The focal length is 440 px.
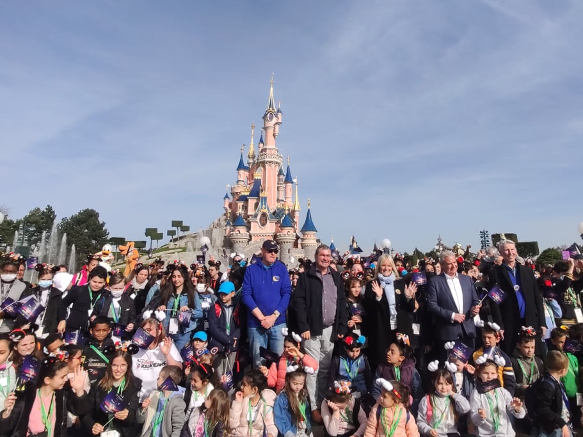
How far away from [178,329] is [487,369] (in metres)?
4.34

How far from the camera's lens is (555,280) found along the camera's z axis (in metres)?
8.30

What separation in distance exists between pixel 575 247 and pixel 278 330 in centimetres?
1250

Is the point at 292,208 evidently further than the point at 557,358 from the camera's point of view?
Yes

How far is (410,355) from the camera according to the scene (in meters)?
5.75

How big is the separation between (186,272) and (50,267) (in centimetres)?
276

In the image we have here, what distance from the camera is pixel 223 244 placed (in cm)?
5873

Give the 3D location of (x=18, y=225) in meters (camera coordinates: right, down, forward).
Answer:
(-33.41, 0.52, 56.75)

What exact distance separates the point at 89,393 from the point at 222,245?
55.0 metres

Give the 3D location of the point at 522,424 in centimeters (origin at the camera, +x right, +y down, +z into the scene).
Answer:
(276, 241, 542)

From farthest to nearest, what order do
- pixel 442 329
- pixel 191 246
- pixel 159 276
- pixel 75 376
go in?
pixel 191 246 → pixel 159 276 → pixel 442 329 → pixel 75 376

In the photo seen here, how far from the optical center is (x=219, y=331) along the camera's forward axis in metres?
6.57

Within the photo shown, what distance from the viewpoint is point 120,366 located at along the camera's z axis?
16.1ft

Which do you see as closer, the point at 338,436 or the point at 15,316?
the point at 338,436

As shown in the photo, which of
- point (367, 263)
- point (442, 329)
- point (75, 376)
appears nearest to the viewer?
point (75, 376)

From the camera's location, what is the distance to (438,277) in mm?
5964

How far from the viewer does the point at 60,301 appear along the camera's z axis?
690cm

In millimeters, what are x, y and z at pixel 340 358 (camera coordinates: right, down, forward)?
(651, 1759, 5878)

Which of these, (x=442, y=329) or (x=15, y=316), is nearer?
(x=442, y=329)

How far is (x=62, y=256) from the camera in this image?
39275 mm

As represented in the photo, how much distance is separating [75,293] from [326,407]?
4.09 m

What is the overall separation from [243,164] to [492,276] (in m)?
66.0

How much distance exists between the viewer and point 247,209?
63.0 meters
